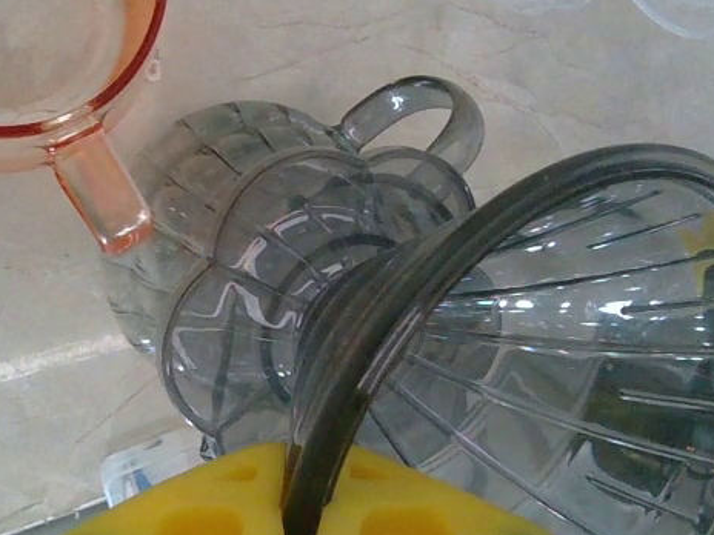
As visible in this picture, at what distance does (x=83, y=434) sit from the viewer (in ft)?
0.747

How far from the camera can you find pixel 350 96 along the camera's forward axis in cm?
25.2

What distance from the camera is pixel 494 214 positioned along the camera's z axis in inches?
2.91

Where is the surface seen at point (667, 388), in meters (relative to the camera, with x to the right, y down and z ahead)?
(0.068, 0.026, 0.140)

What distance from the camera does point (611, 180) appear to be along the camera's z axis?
8.1 cm

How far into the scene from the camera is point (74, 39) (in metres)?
0.193

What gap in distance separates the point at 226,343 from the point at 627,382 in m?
0.094

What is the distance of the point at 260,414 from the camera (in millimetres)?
154

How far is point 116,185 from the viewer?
0.143 meters

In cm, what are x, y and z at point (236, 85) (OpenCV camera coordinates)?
(-4.6, -7.0, 22.6)

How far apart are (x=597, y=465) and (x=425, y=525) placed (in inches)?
3.60

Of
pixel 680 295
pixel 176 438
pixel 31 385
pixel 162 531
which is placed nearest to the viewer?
pixel 162 531

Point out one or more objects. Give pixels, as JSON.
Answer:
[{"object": "grey glass server", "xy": [257, 263]}, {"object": "smoked grey dripper", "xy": [550, 352]}]

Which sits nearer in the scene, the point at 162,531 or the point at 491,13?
the point at 162,531

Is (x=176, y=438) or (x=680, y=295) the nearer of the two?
(x=680, y=295)

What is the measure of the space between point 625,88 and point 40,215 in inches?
11.78

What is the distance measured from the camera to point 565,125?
32.0 centimetres
